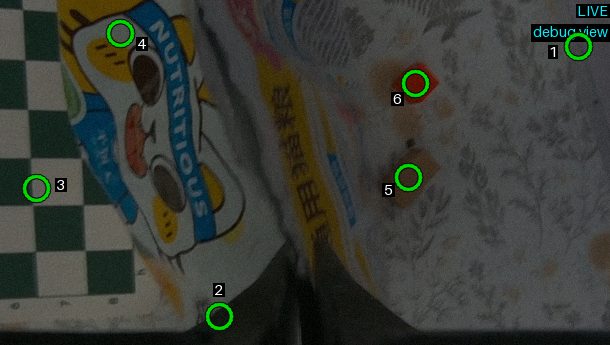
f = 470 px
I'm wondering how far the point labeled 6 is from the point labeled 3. Approximately 317 millimeters.
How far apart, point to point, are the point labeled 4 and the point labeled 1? Approximately 433 millimeters.
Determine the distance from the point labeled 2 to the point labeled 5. Approximately 331 millimeters.
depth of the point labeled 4 Approximately 193 millimeters.
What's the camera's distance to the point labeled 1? Approximately 451 millimeters.
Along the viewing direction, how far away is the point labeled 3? Approximately 363 millimeters.
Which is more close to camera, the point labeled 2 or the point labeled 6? The point labeled 2.
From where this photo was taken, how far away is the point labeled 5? Approximately 399 millimeters.
